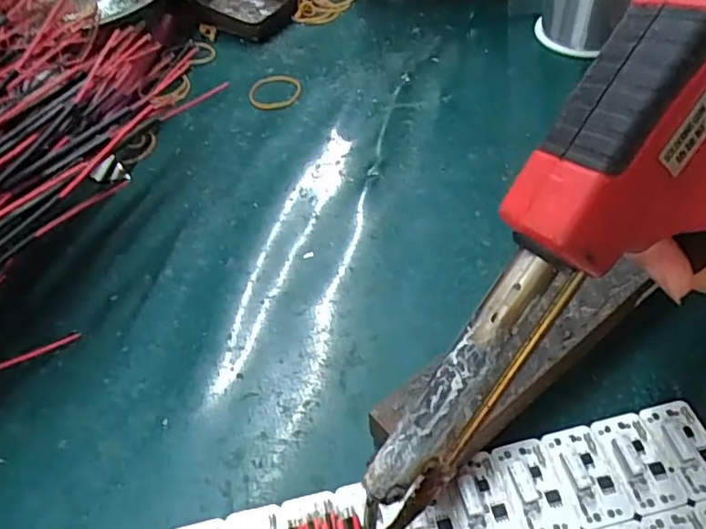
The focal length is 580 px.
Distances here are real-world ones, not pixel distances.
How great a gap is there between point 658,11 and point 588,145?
3.6cm

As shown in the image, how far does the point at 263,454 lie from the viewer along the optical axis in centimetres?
22.3

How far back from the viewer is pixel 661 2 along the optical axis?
0.469 ft

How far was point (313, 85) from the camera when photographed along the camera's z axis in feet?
1.262

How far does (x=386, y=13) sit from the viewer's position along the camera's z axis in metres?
0.444

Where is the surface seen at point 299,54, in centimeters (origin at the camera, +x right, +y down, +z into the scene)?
(-3.8, -14.9, 41.1)

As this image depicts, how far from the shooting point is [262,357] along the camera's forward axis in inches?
9.86

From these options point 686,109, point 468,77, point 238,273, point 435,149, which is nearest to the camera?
point 686,109

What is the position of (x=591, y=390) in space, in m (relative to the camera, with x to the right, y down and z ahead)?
(0.095, 0.050, 0.232)

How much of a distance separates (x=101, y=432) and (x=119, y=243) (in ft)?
0.350

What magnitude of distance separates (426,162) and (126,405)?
198mm

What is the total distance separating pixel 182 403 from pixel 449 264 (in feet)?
0.443

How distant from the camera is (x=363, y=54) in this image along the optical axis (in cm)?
40.3

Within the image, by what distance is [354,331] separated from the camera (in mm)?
256

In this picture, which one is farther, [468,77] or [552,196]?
[468,77]

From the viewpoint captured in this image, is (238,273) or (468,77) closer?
(238,273)

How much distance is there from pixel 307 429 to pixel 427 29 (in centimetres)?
32.1

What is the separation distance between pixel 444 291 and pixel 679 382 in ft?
0.331

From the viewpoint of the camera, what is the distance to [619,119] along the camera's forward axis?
141 millimetres

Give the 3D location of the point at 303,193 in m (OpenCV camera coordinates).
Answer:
(-0.027, -0.039, 0.317)

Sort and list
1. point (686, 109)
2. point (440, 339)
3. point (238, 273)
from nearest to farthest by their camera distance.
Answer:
point (686, 109) → point (440, 339) → point (238, 273)

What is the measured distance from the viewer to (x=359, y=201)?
311mm

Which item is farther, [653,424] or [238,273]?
[238,273]
